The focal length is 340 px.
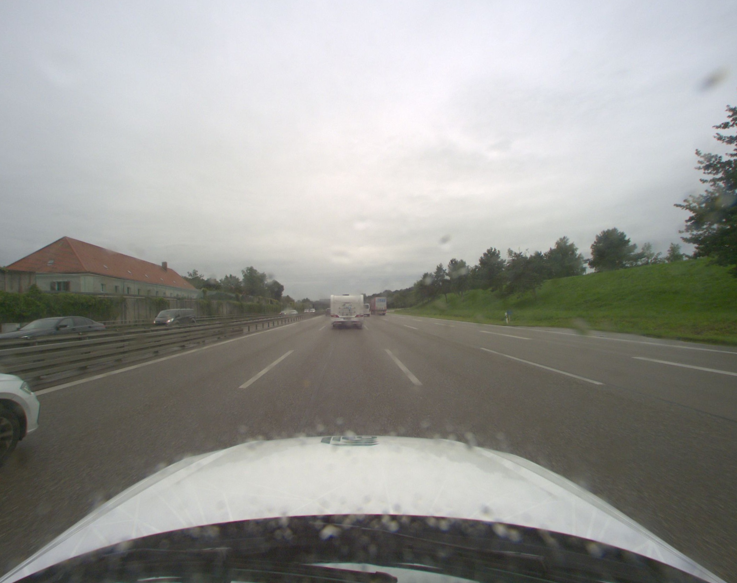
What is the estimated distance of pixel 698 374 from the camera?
26.2 ft

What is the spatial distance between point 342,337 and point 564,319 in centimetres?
1921

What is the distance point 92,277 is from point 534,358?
49279mm

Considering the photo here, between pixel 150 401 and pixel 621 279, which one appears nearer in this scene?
pixel 150 401

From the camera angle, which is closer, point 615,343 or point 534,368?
point 534,368

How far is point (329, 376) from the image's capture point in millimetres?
7539

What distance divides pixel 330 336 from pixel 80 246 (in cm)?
4635

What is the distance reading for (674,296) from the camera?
93.7 ft

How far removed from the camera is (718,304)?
24.2 m

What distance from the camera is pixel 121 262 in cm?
5290

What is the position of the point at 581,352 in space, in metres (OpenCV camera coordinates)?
(6.80, 1.97, 11.53)

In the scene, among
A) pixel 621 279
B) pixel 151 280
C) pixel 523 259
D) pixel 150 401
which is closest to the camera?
pixel 150 401

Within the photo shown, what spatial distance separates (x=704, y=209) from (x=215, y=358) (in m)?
29.0

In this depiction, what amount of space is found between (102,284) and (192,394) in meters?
48.6

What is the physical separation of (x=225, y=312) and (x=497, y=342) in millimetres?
72561

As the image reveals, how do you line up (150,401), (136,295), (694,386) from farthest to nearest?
1. (136,295)
2. (694,386)
3. (150,401)

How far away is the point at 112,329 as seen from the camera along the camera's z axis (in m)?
13.6

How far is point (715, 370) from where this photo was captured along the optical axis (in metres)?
8.45

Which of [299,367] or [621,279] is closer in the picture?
[299,367]

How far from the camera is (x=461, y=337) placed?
17210 mm

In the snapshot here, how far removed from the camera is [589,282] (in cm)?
4611

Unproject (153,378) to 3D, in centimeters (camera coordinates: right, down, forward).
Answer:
(-474, 189, 711)

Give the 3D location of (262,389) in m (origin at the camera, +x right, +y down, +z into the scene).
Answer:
(-2.03, 1.83, 6.31)
